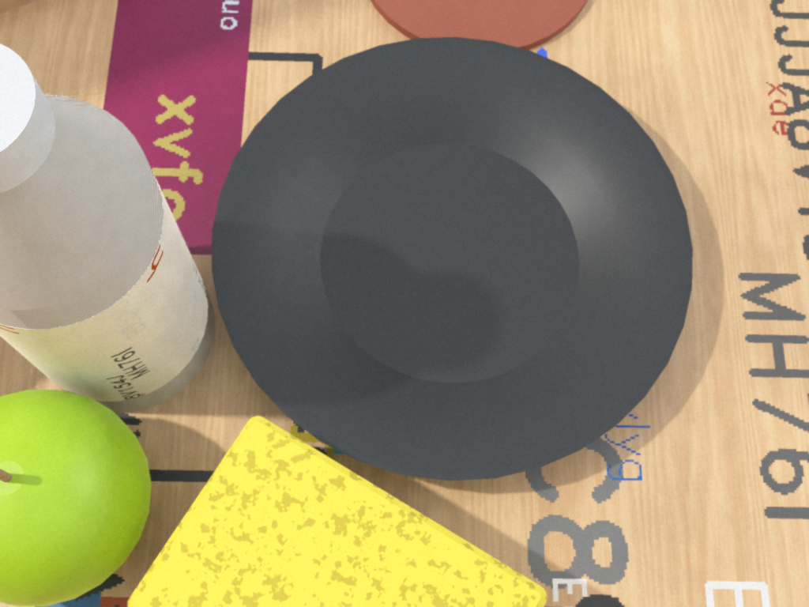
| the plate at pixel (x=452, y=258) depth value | 33.9 cm |
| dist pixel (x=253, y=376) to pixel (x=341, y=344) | 3.3 cm |
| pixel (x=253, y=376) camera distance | 30.7 cm |
